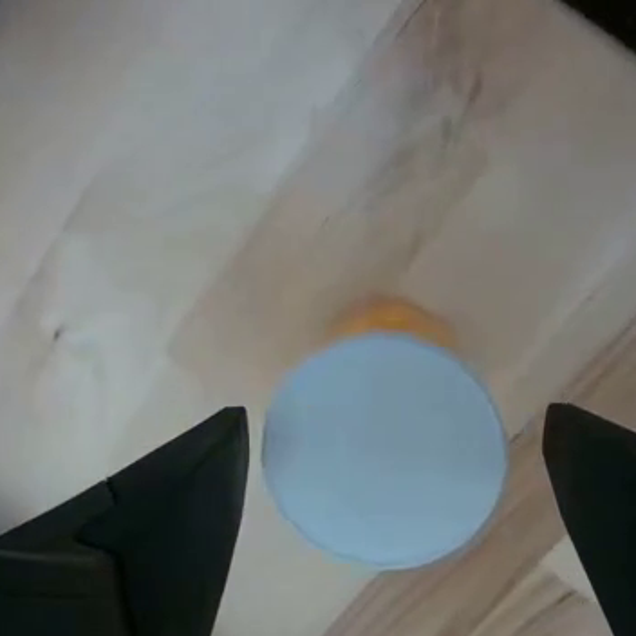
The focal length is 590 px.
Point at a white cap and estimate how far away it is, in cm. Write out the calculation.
Position in the image: (383, 450)
Edge pixels: (304, 359), (477, 532)
Span in the image = √((477 − 304)² + (532 − 359)²) = 245 px
Physical span ≈ 4.6 cm
Depth = focal length × physical span ÷ span in the image = 590 × 4.6 ÷ 245 = 11.1 cm
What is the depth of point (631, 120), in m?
0.15
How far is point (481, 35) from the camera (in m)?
0.15
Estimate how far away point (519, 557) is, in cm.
18.1
